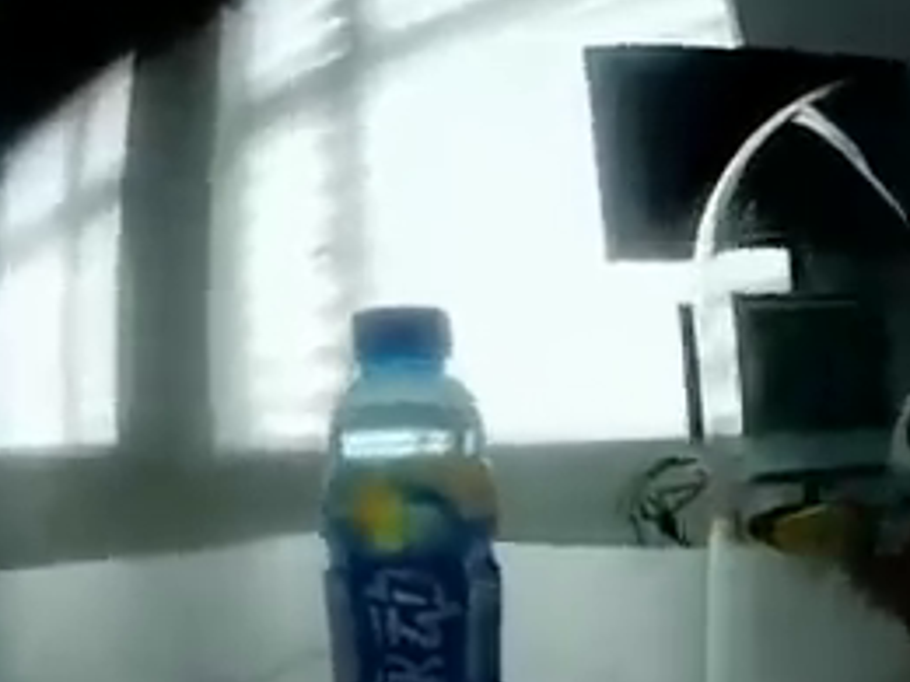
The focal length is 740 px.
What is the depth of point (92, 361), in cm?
287.2
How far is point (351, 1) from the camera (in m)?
2.10
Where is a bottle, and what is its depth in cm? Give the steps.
Position in the image: (414, 589)
Edges: (328, 571), (496, 563)
Size in the image = √((496 - 328)² + (571 - 563)²) = 168 px
True size ≈ 6.4 cm
Depth = focal length · true size / size in the image = 740 · 6.4 / 168 = 28.2 cm
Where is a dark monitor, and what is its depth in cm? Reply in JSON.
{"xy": [677, 110], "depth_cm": 107.5}
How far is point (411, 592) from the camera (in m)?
0.27
